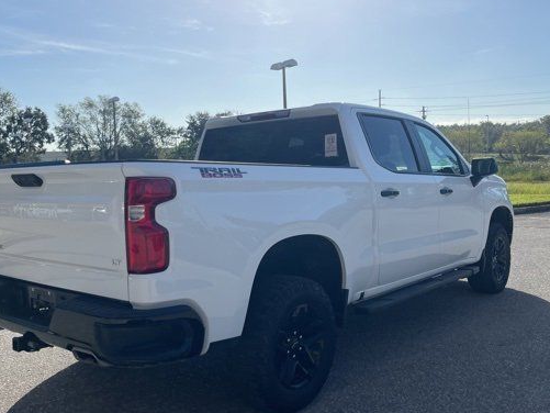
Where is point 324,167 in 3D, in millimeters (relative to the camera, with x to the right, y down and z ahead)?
(329, -259, 3768)

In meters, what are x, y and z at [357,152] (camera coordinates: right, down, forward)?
(0.61, -0.41, 4.23)

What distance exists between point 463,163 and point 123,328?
13.6ft

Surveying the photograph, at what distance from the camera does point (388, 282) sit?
444 cm

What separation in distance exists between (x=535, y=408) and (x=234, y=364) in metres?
1.85

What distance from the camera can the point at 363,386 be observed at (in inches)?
150

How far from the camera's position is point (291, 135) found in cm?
467

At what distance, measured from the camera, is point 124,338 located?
269 centimetres

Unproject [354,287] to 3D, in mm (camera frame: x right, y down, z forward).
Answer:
(563, 574, 4024)

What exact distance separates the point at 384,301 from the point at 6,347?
10.3 feet

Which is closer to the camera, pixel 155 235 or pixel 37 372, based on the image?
pixel 155 235

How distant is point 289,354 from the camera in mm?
3401

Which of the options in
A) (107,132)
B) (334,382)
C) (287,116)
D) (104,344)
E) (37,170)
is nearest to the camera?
(104,344)

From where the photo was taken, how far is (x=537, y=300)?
19.7ft

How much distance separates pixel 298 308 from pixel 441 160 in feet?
8.70

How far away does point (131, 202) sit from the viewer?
8.96ft

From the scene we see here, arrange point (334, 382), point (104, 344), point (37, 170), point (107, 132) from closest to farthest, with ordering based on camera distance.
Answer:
point (104, 344) → point (37, 170) → point (334, 382) → point (107, 132)

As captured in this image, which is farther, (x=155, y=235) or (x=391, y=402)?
(x=391, y=402)

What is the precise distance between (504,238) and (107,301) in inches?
193

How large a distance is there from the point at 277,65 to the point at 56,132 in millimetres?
50854

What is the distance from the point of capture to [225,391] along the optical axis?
12.4 feet

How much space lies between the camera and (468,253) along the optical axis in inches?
222
